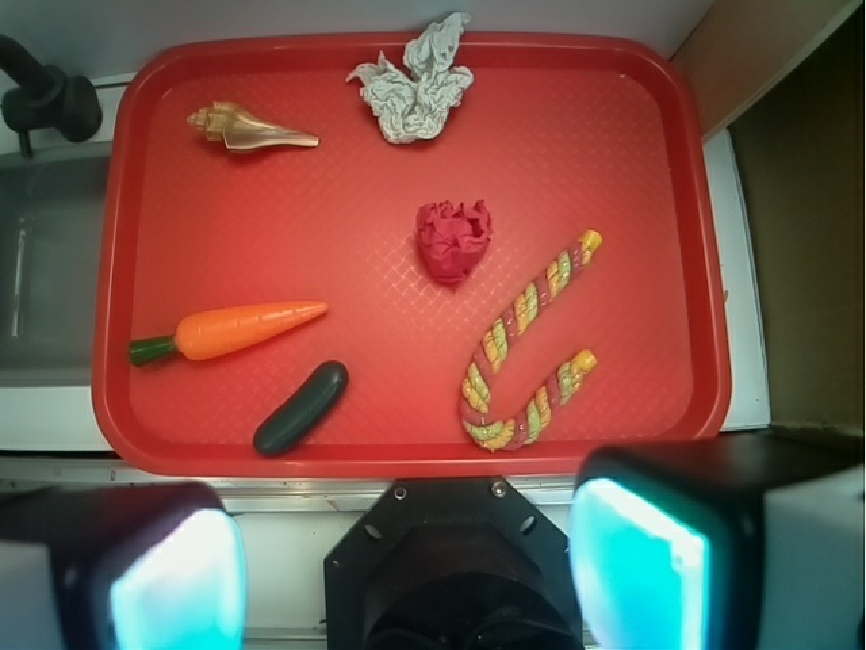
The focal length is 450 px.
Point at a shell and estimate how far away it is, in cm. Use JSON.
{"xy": [252, 132], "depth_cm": 28.7}
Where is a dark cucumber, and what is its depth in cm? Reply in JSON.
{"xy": [301, 406], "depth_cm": 26.1}
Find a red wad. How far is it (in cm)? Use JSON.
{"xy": [453, 240], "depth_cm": 26.4}
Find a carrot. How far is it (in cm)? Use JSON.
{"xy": [229, 332], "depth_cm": 26.8}
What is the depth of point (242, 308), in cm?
27.2
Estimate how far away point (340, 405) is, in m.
0.281
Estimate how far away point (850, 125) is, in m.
0.209
